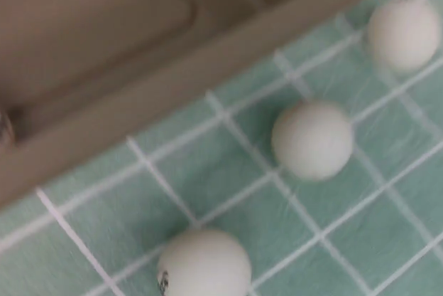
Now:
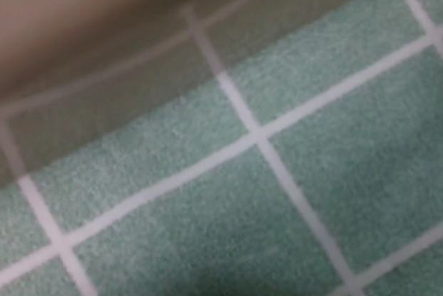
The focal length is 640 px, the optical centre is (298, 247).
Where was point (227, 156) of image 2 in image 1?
[131, 171]
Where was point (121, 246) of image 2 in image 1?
[85, 213]
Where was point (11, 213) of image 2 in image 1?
[29, 201]
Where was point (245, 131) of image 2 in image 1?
[139, 159]
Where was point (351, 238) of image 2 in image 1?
[193, 205]
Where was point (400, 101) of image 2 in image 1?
[210, 143]
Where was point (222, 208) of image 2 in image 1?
[131, 194]
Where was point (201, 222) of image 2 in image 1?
[122, 201]
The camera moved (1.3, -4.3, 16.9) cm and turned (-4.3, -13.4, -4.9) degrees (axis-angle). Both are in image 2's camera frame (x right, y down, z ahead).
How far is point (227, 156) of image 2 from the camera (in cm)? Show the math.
Match in image 1: (131, 171)
Lens distortion: small
Corrected for the turn = (131, 171) rotated by (4.3, 13.4, 4.9) degrees = (292, 117)
Shift in x = 292 - 227 = 65 px
Pixels from centre = 292 - 298 = -6 px
Depth = (focal length × move right - pixels from centre × move ahead) / shift = (640 × 1.3 - (-6) × 16.9) / 65 = (832 - (-101.4)) / 65 = 933.4 / 65 = 14.4 cm
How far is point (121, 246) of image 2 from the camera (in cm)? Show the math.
Match in image 1: (85, 213)
Lens distortion: small
Corrected for the turn = (85, 213) rotated by (4.3, 13.4, 4.9) degrees = (246, 156)
Shift in x = 246 - 121 = 125 px
Pixels from centre = 246 - 298 = -52 px
Depth = (focal length × move right - pixels from centre × move ahead) / shift = (640 × 1.3 - (-52) × 16.9) / 125 = (832 - (-878.8)) / 125 = 1710.8 / 125 = 13.7 cm
